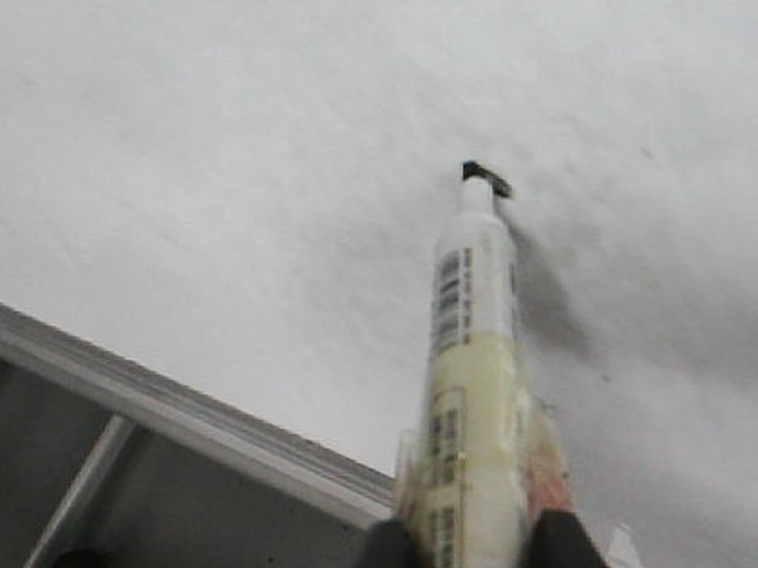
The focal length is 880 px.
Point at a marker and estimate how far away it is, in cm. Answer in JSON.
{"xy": [480, 471], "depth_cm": 11.2}
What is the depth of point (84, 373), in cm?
27.4
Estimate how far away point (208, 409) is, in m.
0.255
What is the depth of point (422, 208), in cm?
18.7
